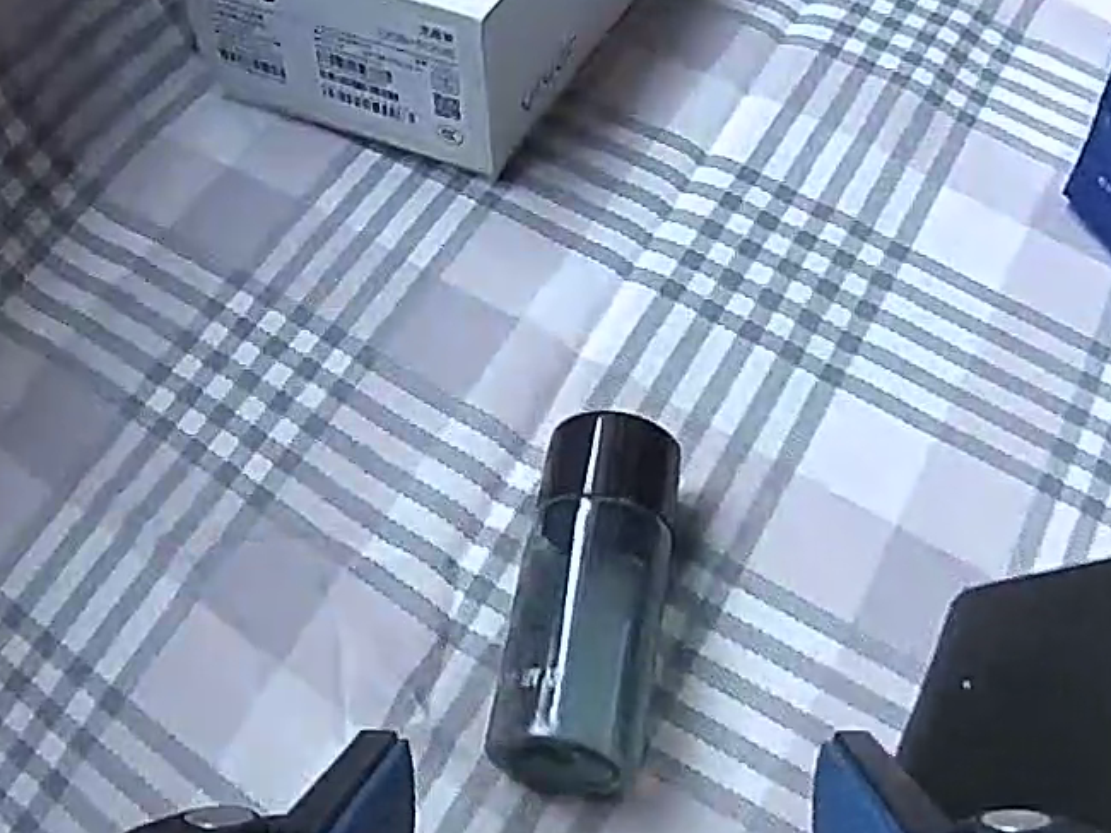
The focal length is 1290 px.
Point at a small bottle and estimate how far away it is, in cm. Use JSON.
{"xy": [587, 599], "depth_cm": 22.7}
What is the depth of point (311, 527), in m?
0.260
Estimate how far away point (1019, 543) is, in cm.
25.8
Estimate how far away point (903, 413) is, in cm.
27.5
